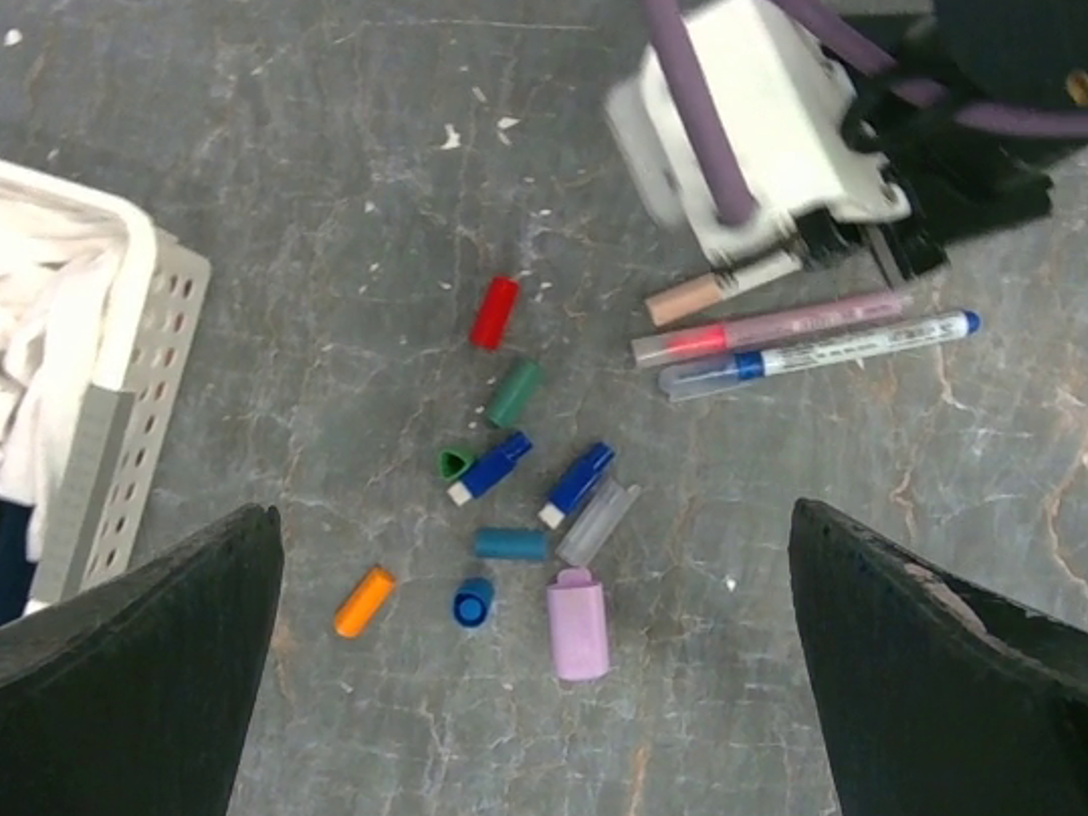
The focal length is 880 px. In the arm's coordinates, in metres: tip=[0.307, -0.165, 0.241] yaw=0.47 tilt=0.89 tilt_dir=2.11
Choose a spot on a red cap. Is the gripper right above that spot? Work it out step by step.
Red cap: pixel (495, 312)
Spot straight below the gripper: (576, 461)
Offset right in the image ~ -0.034 m
Offset up in the image ~ 0.062 m
Image right, in the arm's axes = (cos(yaw), sin(yaw)) = (cos(0.47), sin(0.47)) = (0.892, 0.453)
Image up, in the arm's axes = (-sin(yaw), cos(yaw)) = (-0.453, 0.892)
Move = offset right * image right + offset up * image up = -0.034 * (0.892, 0.453) + 0.062 * (-0.453, 0.892) = (-0.058, 0.040) m
Goal = tip + move = (0.307, -0.165) + (-0.058, 0.040) = (0.249, -0.125) m
Distance to move = sqrt((-0.058)**2 + 0.040**2) = 0.070 m
Lined up (within 0.02 m)? 0.070 >= 0.02, so no
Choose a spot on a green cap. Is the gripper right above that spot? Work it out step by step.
Green cap: pixel (515, 396)
Spot straight below the gripper: (576, 461)
Offset right in the image ~ -0.026 m
Offset up in the image ~ 0.027 m
Image right, in the arm's axes = (cos(yaw), sin(yaw)) = (cos(0.47), sin(0.47)) = (0.892, 0.453)
Image up, in the arm's axes = (-sin(yaw), cos(yaw)) = (-0.453, 0.892)
Move = offset right * image right + offset up * image up = -0.026 * (0.892, 0.453) + 0.027 * (-0.453, 0.892) = (-0.035, 0.012) m
Goal = tip + move = (0.307, -0.165) + (-0.035, 0.012) = (0.272, -0.153) m
Distance to move = sqrt((-0.035)**2 + 0.012**2) = 0.037 m
Lined up (within 0.02 m)? 0.037 >= 0.02, so no
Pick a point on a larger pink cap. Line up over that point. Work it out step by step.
Larger pink cap: pixel (578, 625)
Spot straight below the gripper: (576, 461)
Offset right in the image ~ 0.000 m
Offset up in the image ~ -0.068 m
Image right, in the arm's axes = (cos(yaw), sin(yaw)) = (cos(0.47), sin(0.47)) = (0.892, 0.453)
Image up, in the arm's axes = (-sin(yaw), cos(yaw)) = (-0.453, 0.892)
Move = offset right * image right + offset up * image up = 0.000 * (0.892, 0.453) + (-0.068) * (-0.453, 0.892) = (0.031, -0.061) m
Goal = tip + move = (0.307, -0.165) + (0.031, -0.061) = (0.338, -0.226) m
Distance to move = sqrt(0.031**2 + (-0.061)**2) = 0.068 m
Already lined up (within 0.02 m)? 0.068 >= 0.02, so no
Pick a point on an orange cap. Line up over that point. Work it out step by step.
Orange cap: pixel (366, 602)
Spot straight below the gripper: (576, 461)
Offset right in the image ~ -0.091 m
Offset up in the image ~ -0.062 m
Image right, in the arm's axes = (cos(yaw), sin(yaw)) = (cos(0.47), sin(0.47)) = (0.892, 0.453)
Image up, in the arm's axes = (-sin(yaw), cos(yaw)) = (-0.453, 0.892)
Move = offset right * image right + offset up * image up = -0.091 * (0.892, 0.453) + (-0.062) * (-0.453, 0.892) = (-0.053, -0.097) m
Goal = tip + move = (0.307, -0.165) + (-0.053, -0.097) = (0.254, -0.262) m
Distance to move = sqrt((-0.053)**2 + (-0.097)**2) = 0.111 m
Already lined up (within 0.02 m)? 0.111 >= 0.02, so no
